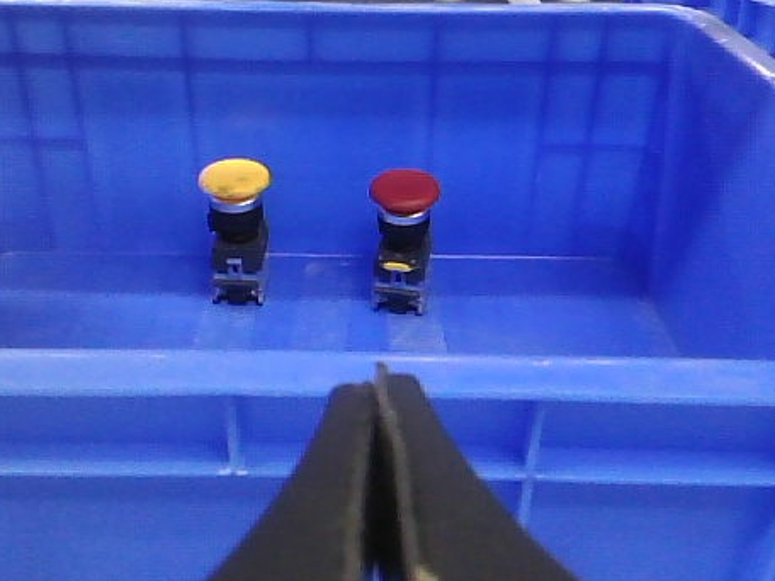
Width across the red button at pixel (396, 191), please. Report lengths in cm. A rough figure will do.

about 4 centimetres

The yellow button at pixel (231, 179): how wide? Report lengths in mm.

about 38 millimetres

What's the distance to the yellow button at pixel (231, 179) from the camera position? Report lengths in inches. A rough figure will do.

about 18 inches

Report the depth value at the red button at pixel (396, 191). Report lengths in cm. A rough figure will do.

about 45 centimetres

